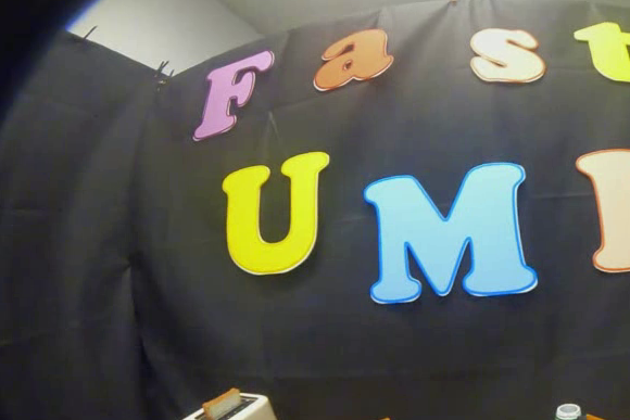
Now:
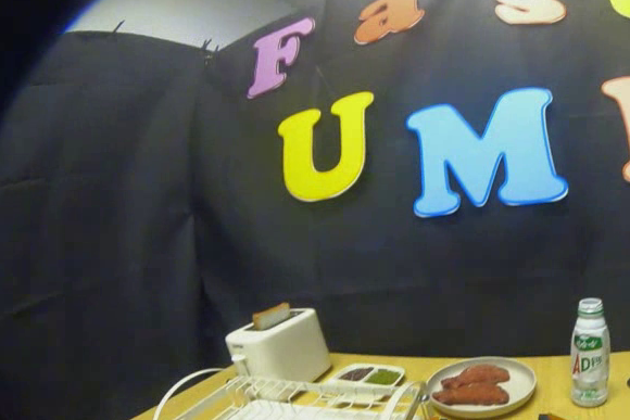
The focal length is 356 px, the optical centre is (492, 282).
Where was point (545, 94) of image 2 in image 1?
[518, 172]
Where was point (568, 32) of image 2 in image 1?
[545, 93]
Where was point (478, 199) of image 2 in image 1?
[441, 288]
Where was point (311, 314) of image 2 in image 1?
[263, 402]
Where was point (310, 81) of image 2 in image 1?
[261, 129]
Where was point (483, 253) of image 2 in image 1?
[444, 342]
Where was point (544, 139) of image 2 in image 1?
[514, 224]
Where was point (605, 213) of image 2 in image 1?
[571, 301]
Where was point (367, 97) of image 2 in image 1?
[322, 158]
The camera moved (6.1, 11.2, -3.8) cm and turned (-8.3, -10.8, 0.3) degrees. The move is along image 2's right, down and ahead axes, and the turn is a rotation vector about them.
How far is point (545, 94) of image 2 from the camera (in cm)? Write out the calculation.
Same point in image 1: (518, 172)
Lens distortion: too large to triangulate
Depth by eye ≈ 69.3 cm
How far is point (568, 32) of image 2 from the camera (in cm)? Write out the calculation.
Same point in image 1: (545, 93)
Lens distortion: too large to triangulate
Depth by eye ≈ 64.6 cm
